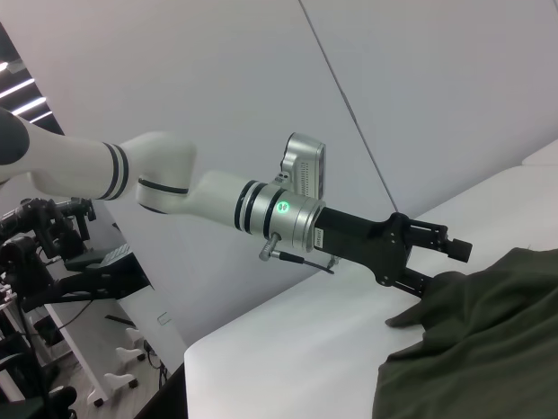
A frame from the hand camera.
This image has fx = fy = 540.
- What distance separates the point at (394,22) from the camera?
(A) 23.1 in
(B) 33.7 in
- B
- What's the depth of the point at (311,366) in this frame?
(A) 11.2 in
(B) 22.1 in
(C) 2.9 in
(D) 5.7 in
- B
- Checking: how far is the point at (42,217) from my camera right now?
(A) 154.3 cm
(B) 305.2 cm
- A
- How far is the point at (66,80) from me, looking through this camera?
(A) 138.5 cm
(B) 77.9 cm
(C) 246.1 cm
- B
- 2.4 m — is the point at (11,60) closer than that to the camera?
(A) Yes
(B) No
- B
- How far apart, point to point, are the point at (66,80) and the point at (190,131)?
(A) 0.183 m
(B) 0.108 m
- A
